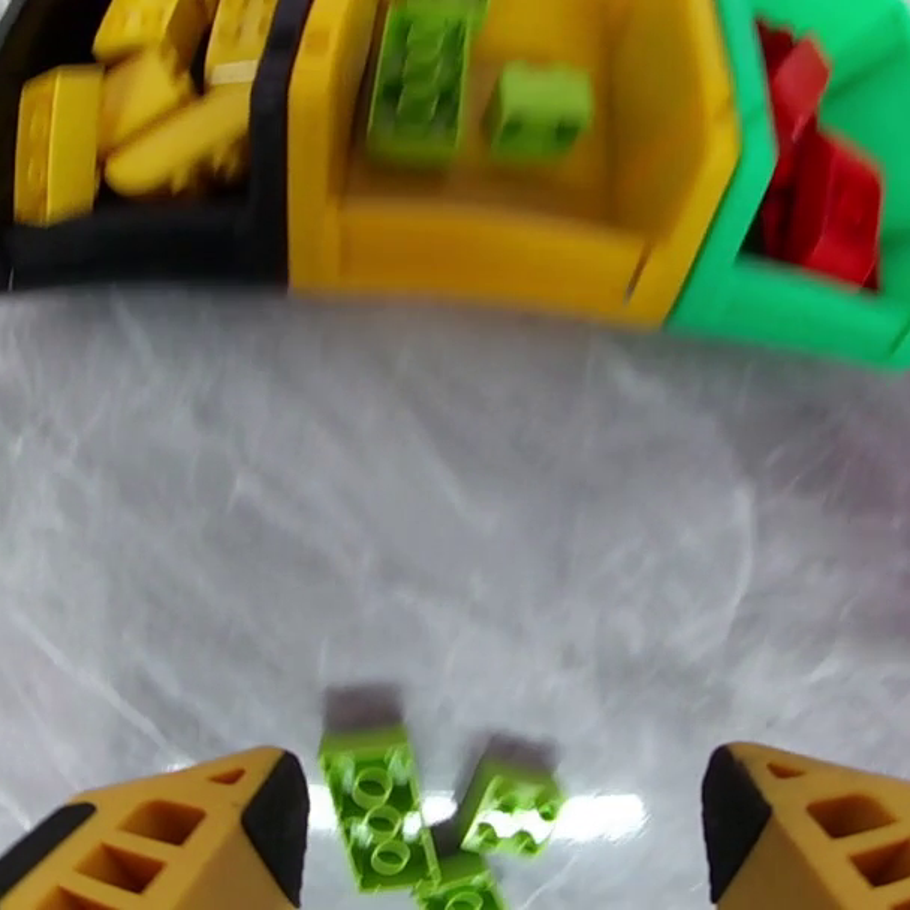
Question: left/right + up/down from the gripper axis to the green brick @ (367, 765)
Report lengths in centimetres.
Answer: left by 5.0 and down by 9.2

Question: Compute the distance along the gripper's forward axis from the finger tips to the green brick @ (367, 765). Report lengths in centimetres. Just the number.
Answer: 6.6

